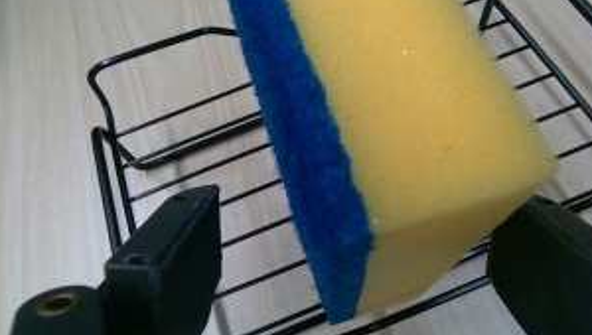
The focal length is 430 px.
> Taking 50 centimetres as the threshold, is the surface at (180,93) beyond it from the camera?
no
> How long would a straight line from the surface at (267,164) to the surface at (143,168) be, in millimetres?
approximately 67 millimetres
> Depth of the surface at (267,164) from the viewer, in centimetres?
approximately 22.2 centimetres
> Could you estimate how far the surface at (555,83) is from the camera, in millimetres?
approximately 220 millimetres
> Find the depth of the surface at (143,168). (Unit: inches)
approximately 9.1 inches
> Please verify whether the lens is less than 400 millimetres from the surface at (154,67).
yes
